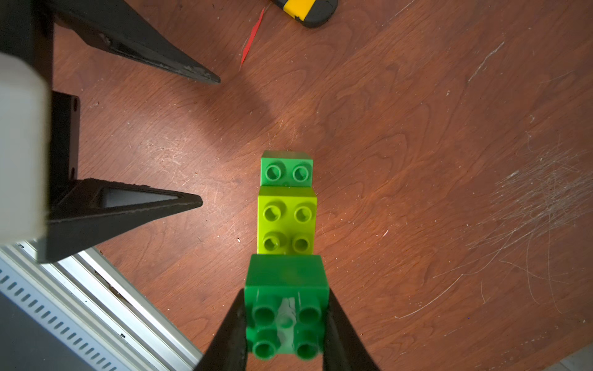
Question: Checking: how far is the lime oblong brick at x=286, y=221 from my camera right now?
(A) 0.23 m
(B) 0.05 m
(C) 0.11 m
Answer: (C) 0.11 m

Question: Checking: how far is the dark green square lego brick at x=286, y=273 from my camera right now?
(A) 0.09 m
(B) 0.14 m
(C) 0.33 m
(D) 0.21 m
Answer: (A) 0.09 m

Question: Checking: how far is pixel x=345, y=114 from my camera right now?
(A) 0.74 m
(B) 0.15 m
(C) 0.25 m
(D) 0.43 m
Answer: (C) 0.25 m

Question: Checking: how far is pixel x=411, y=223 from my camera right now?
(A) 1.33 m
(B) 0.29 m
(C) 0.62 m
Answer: (B) 0.29 m

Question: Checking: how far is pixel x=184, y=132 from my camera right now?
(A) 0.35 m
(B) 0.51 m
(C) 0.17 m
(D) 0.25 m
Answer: (D) 0.25 m

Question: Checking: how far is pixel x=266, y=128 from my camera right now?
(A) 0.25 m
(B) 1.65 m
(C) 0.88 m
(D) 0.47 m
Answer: (A) 0.25 m

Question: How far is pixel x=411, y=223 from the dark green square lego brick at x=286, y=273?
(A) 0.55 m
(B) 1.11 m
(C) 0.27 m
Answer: (C) 0.27 m

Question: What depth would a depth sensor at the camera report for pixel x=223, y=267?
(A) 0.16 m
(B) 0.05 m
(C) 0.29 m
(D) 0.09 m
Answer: (C) 0.29 m

